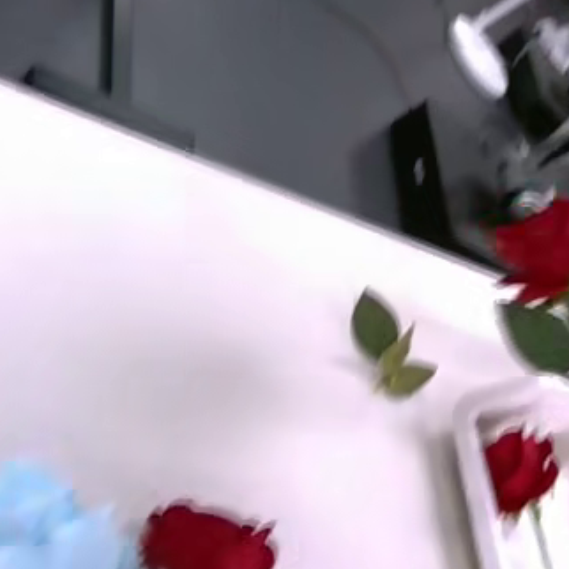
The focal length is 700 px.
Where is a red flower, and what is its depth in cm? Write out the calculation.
Position in the image: (516, 469)
Edges: (513, 432), (532, 500)
Size in the image = √((532 - 513)² + (500 - 432)²) = 71 px
Actual size ≈ 6.3 cm
Depth = focal length × actual size / size in the image = 700 × 6.3 / 71 = 62.1 cm
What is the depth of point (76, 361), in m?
0.418
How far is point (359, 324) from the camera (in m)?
0.644
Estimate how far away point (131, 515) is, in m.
0.405
